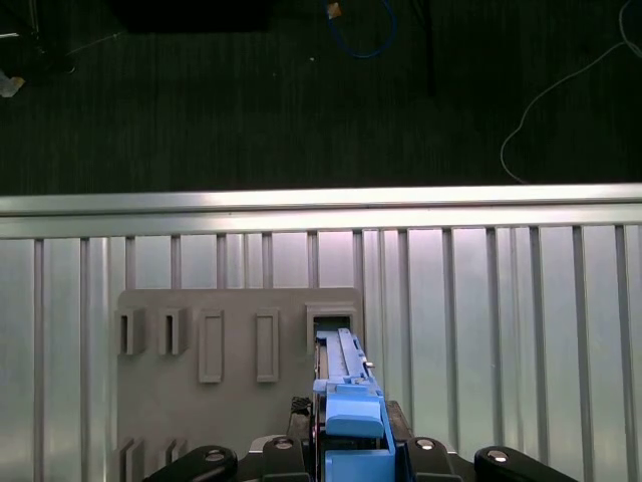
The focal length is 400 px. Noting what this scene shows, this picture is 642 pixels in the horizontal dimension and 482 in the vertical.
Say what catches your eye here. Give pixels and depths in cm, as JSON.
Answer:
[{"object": "disk", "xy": [346, 397], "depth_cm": 13.1}, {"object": "holder", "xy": [232, 342], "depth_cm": 33.3}]

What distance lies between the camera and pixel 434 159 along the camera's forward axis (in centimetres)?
120.2

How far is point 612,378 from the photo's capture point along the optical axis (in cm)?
35.2

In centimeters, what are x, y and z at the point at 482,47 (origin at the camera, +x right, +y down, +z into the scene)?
(49.9, -61.6, 122.2)

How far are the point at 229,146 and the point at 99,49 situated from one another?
0.49m

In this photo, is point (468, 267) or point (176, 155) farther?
point (176, 155)

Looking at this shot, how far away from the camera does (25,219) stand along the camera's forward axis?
1.116 feet

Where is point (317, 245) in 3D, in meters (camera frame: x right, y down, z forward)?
(-0.003, -0.001, 0.349)

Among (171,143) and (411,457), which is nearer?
(411,457)

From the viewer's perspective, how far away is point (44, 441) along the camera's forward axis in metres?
0.33

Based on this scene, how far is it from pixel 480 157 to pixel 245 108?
2.397 feet

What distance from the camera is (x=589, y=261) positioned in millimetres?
355

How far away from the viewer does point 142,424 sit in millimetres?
332

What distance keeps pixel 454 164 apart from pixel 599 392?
0.95 m

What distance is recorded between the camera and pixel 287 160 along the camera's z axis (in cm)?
118.7

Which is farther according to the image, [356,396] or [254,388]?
[254,388]

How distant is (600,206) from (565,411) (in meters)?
0.19

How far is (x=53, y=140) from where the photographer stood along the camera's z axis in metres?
1.17
